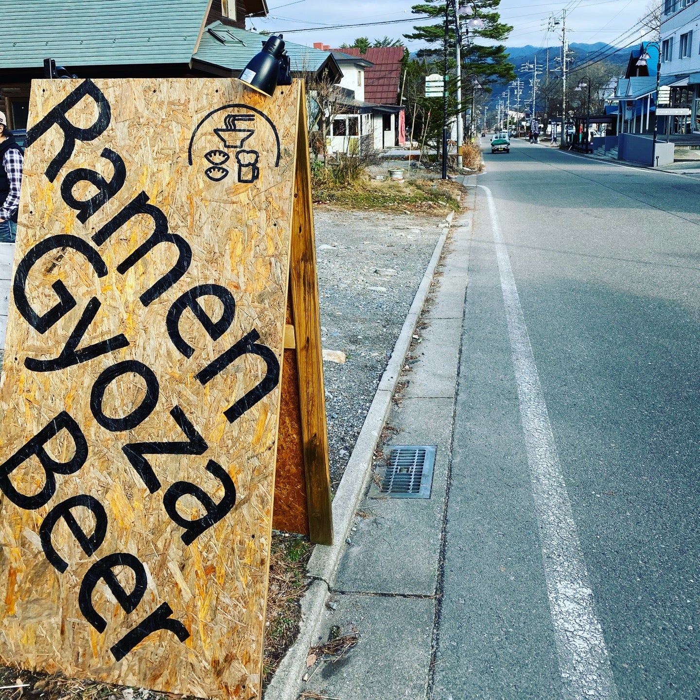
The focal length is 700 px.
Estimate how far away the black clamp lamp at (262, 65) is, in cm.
256.2
